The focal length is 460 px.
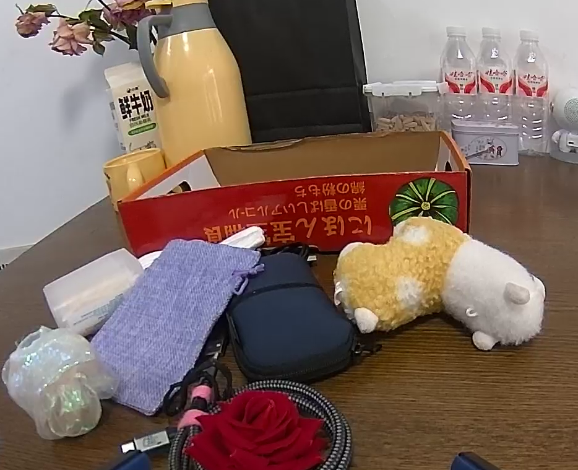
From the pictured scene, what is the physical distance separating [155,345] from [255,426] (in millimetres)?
136

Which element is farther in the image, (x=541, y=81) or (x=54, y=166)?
(x=54, y=166)

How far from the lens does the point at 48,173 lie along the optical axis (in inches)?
42.97

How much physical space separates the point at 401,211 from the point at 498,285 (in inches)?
5.56

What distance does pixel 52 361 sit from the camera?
0.230m

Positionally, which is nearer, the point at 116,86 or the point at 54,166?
the point at 116,86

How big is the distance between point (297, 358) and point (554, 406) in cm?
14.8

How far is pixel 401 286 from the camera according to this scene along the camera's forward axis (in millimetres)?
273

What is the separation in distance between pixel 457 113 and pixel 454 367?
1.934 feet

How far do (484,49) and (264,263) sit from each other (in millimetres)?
620

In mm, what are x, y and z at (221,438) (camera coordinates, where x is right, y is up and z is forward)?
(-31, -90, 191)

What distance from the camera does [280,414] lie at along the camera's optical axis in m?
0.192

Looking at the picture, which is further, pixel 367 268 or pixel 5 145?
pixel 5 145

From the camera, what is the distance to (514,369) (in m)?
0.243

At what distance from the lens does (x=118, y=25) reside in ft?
2.481

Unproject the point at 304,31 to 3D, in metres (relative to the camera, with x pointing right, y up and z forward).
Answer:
(0.023, 0.339, 0.705)

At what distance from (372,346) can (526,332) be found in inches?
3.80

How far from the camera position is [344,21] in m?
0.672

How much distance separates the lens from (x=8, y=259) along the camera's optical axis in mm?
1247

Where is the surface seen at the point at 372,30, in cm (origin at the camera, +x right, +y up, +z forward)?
(14.4, 38.0, 77.4)

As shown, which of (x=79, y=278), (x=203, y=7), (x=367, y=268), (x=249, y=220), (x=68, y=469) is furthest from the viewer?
(x=203, y=7)

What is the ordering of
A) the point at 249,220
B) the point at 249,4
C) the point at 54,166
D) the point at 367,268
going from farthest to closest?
the point at 54,166 → the point at 249,4 → the point at 249,220 → the point at 367,268

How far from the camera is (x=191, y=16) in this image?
62.9 centimetres
